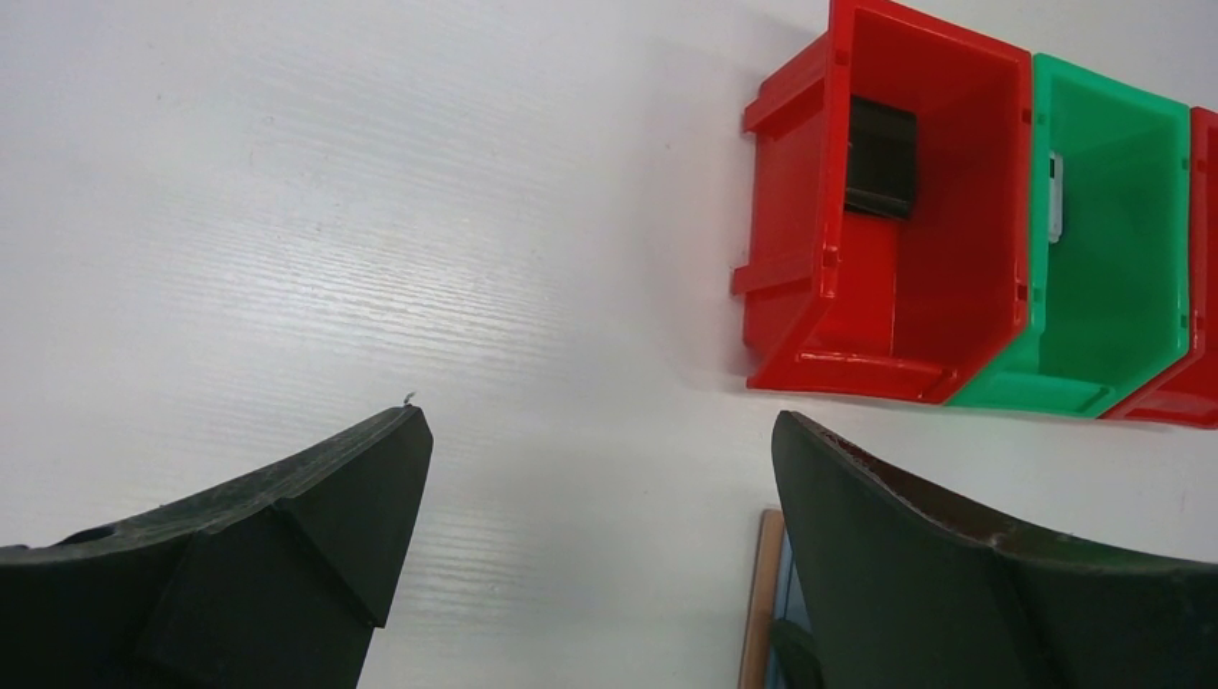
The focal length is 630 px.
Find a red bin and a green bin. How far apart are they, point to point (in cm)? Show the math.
Red bin: pixel (885, 297), depth: about 35.9 cm
Green bin: pixel (1105, 333), depth: about 36.0 cm
Offset in the image plane: about 13.2 cm
Depth offset = 36.0 - 35.9 = 0.1 cm
Total distance = sqrt(offset in the image plane^2 + depth offset^2) = sqrt(13.2^2 + 0.1^2) = 13.2 cm
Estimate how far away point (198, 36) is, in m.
0.253
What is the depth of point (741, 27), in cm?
34.0
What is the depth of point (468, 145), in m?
0.288
